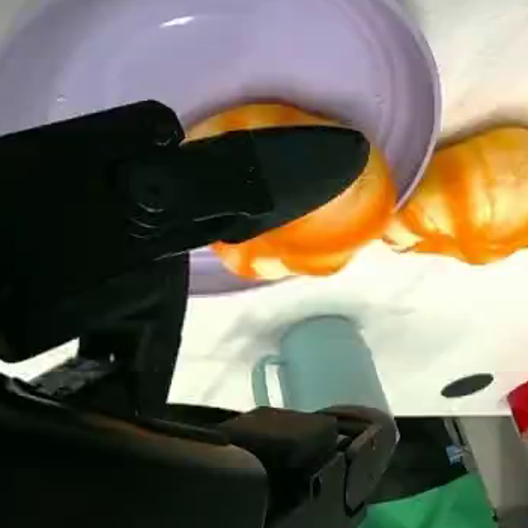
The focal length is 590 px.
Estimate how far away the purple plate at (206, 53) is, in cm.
22.4
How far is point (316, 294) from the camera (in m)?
0.412
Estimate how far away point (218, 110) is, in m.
0.258
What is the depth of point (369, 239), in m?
0.299
